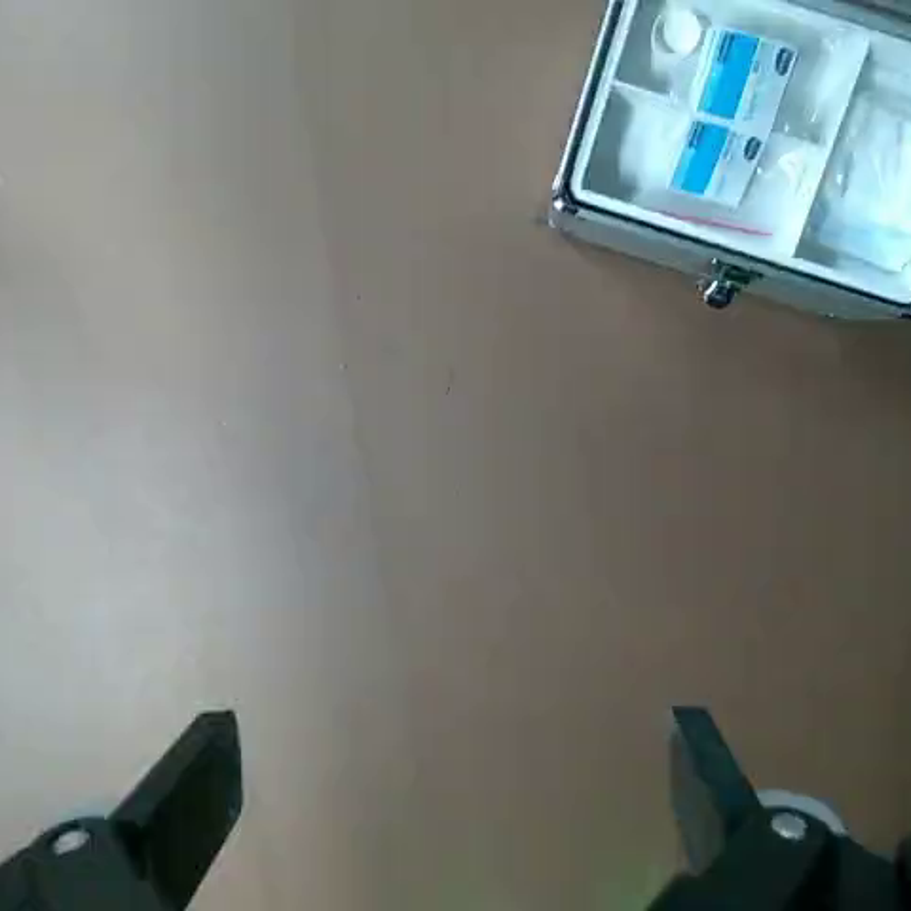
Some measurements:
can u tell if the grey hinged case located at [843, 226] is left or right of gripper
a) right b) left
a

Distance the end effector must still advance to draw even with the grey hinged case?
a) 13.5 inches b) 20.2 inches c) 45.0 inches d) 30.1 inches
a

To point directly at the grey hinged case, which way does the arm need to shift in the wrist camera view, upward or downward?
a) down b) up
b

